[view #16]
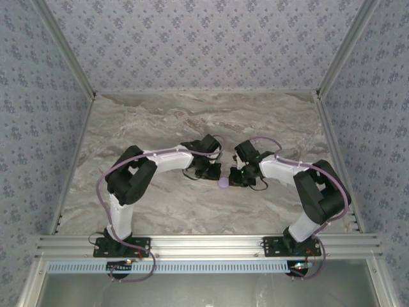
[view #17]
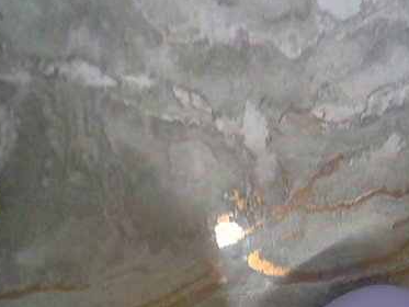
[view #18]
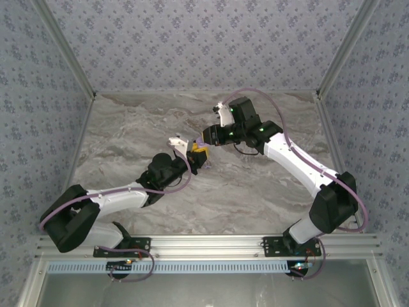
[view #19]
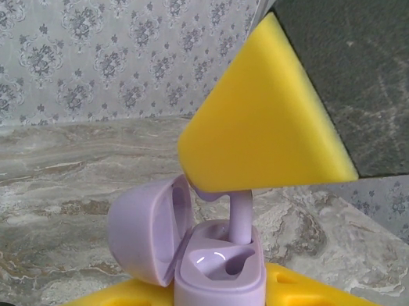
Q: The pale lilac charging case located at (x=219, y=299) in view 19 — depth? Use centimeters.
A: 5.8
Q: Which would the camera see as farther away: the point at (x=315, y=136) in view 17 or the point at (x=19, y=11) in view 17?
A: point at (x=315, y=136) in view 17
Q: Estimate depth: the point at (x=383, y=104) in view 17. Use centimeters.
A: 9.4
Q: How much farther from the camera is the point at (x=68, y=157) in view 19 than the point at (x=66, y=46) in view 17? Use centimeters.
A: 39.3
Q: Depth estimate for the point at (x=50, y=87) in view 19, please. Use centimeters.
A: 52.6
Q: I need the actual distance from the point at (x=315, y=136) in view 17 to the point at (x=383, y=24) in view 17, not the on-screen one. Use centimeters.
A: 2.7
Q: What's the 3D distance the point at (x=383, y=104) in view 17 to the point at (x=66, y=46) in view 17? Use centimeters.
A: 6.6
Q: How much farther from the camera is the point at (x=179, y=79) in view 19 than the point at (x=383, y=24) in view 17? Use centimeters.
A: 61.9
